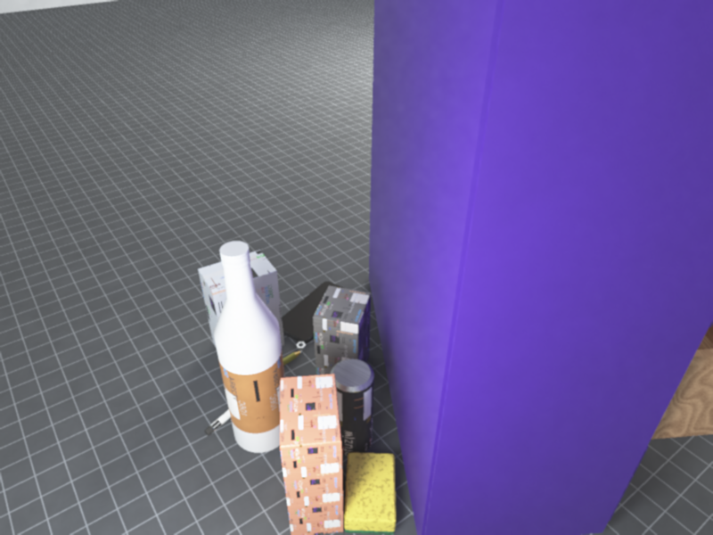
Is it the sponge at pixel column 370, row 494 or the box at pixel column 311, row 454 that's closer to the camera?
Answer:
the box
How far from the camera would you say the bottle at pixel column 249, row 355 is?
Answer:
0.620 m
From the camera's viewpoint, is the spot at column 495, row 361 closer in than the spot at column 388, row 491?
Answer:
yep
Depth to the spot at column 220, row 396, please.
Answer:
0.803 m
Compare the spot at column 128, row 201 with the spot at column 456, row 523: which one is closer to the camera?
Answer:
the spot at column 456, row 523
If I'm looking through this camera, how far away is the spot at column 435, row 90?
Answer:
0.433 m
